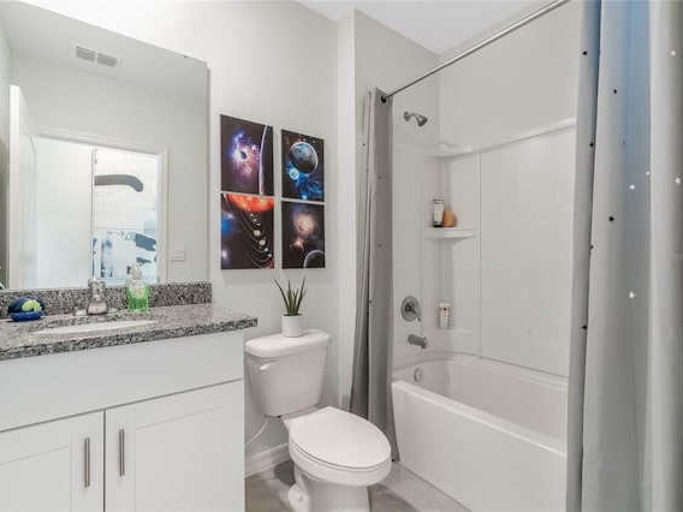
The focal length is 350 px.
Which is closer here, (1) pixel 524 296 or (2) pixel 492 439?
(2) pixel 492 439

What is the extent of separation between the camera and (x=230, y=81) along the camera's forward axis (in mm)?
1764

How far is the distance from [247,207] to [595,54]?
1483 mm

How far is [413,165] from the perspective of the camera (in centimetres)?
248

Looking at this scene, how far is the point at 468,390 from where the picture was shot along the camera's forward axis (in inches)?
93.1

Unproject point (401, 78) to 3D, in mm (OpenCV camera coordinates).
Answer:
(399, -1204, 2402)

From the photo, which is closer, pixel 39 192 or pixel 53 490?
pixel 53 490

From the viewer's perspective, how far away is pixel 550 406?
2005 millimetres

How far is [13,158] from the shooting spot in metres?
1.24

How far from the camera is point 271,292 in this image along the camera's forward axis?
1.90 meters

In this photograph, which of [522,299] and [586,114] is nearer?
[586,114]

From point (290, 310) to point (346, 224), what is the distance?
66 cm

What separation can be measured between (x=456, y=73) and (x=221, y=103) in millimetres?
1746

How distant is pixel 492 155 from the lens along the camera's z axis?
2379mm

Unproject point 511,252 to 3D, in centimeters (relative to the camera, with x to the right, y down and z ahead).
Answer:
(108, -2, 228)

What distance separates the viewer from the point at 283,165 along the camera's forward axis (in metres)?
1.94

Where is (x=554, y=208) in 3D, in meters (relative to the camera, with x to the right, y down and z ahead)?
(1.24, -0.28, 2.10)

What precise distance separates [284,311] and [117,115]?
1.21 meters

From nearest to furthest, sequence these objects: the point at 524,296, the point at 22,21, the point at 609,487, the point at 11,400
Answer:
the point at 11,400 → the point at 609,487 → the point at 22,21 → the point at 524,296

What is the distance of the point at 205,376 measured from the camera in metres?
1.12

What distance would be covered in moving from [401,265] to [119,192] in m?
1.67

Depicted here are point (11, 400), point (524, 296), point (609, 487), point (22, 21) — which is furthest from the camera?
point (524, 296)

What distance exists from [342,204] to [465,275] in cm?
103
